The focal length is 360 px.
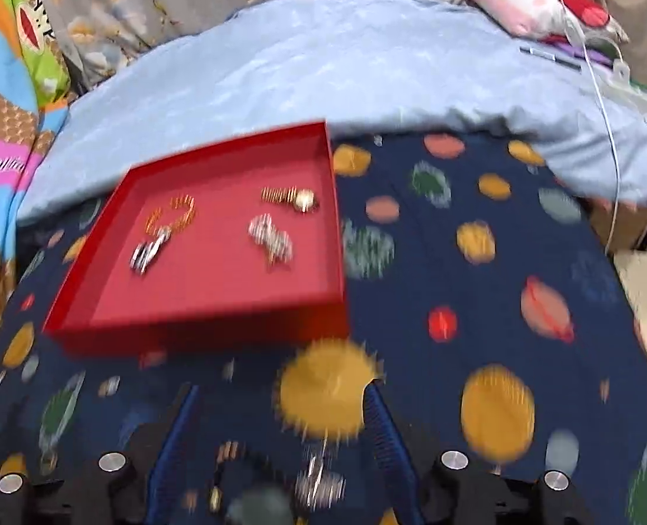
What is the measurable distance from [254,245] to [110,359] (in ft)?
0.528

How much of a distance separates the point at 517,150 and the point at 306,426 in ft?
1.260

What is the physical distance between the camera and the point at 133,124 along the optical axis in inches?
21.05

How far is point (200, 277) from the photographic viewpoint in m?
0.306

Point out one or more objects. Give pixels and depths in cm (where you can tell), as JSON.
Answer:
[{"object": "red tray", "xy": [216, 306]}, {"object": "gold bracelet", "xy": [173, 215]}, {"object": "planet-print cloth", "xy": [504, 317], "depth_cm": 23.4}]

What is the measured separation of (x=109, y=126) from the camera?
1.837 ft

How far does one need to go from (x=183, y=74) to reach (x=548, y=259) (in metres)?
0.780

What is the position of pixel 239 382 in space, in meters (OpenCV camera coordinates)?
(-0.056, 0.080, 0.230)

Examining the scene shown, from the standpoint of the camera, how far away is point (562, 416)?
0.178 metres

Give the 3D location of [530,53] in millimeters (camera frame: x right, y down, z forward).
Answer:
(443, -448, 582)

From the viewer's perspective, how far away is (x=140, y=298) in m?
0.301

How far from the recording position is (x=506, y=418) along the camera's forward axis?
0.611ft

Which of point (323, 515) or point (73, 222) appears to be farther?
point (73, 222)

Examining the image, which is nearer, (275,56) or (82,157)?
(82,157)

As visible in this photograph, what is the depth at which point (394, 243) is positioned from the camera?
0.973 ft

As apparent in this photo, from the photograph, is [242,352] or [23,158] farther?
[23,158]

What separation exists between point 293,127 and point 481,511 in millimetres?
377

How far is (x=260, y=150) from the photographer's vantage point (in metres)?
0.390
